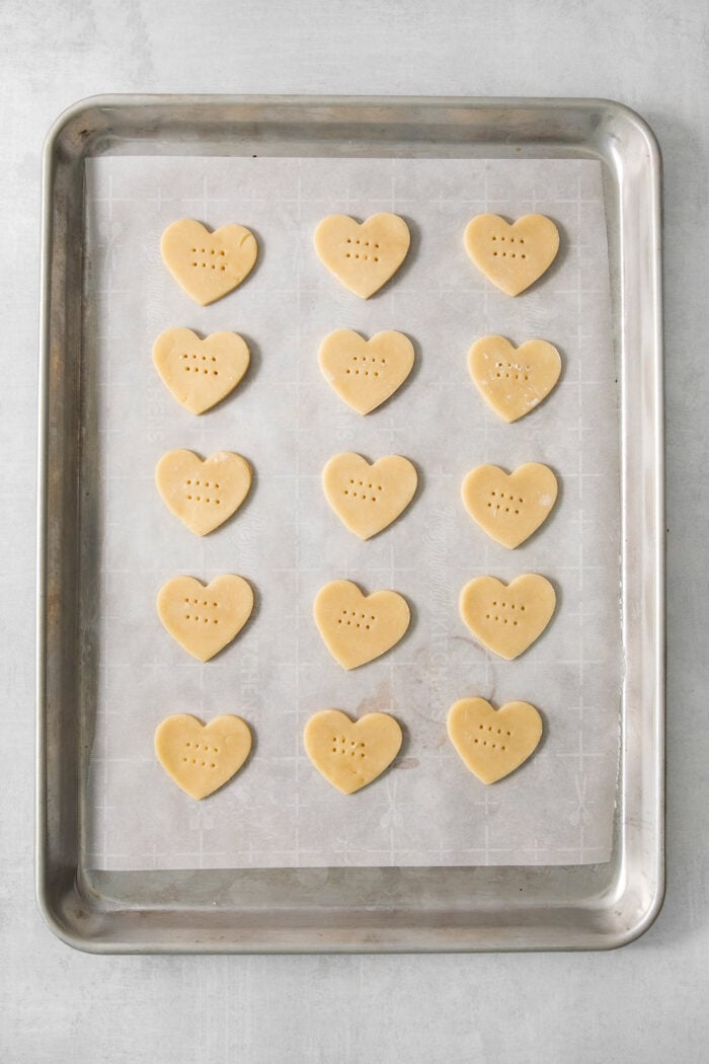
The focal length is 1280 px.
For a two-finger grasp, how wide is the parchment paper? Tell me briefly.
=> Around 282 mm across.
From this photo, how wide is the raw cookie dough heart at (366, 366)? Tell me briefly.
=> Around 50 mm across.
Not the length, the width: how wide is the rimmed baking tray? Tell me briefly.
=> The rimmed baking tray: about 336 mm.
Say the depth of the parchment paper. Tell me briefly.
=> About 697 mm.
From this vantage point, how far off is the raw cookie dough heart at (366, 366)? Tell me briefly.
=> About 691 mm from the camera.
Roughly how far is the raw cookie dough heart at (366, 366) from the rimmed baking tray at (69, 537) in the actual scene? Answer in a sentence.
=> I'd say 186 mm.
